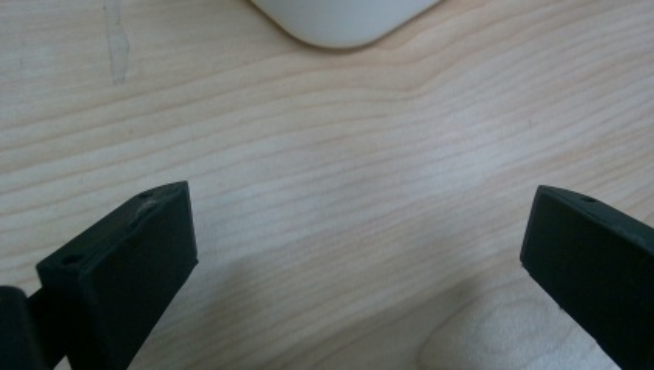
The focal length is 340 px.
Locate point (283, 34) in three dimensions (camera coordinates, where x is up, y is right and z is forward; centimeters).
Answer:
(7.1, -2.1, 15.7)

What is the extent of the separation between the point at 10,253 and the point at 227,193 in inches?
2.91

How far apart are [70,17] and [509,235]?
219 mm

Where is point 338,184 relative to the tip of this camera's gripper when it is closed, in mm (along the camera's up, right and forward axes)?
(8, -5, 11)

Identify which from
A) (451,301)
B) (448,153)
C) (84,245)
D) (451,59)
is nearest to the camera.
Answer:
(84,245)

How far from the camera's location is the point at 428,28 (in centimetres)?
16.0

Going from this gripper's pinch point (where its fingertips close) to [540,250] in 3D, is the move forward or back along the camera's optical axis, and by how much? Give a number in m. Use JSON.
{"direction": "back", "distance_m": 0.030}

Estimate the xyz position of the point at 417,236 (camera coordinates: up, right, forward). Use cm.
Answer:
(-1.8, 3.1, 11.7)

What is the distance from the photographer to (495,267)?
0.11 meters

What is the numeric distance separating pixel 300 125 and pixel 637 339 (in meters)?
0.11

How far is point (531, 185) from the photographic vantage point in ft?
0.41

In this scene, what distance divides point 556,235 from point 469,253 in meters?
0.04

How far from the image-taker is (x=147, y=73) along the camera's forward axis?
147 millimetres

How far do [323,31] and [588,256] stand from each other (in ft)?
0.39

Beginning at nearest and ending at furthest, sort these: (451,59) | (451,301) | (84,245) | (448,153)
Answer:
(84,245) → (451,301) → (448,153) → (451,59)

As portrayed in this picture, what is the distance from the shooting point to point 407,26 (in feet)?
0.52

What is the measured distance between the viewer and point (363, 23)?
13.6cm

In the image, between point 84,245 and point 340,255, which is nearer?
point 84,245

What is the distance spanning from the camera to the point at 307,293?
0.11 m

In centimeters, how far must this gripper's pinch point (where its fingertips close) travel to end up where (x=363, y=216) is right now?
0.8

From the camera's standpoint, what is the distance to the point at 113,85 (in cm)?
14.4

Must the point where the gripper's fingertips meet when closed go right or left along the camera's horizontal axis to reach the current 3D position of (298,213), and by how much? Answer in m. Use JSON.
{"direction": "left", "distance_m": 0.020}

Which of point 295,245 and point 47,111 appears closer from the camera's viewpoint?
point 295,245

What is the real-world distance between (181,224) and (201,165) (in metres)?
0.05

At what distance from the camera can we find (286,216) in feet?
0.39

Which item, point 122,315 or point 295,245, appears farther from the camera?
point 295,245

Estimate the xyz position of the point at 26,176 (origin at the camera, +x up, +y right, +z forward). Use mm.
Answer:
(3, -113, 125)
